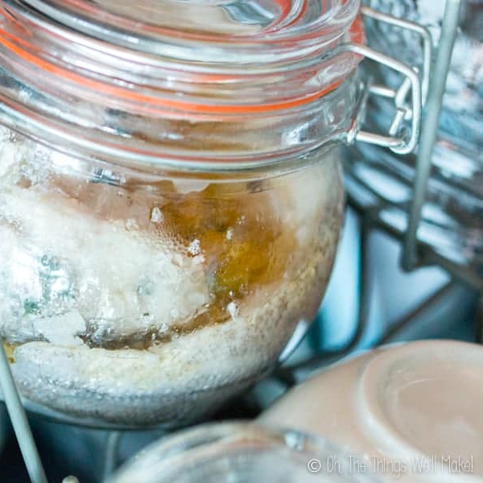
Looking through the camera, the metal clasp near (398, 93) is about 12.0 inches away.
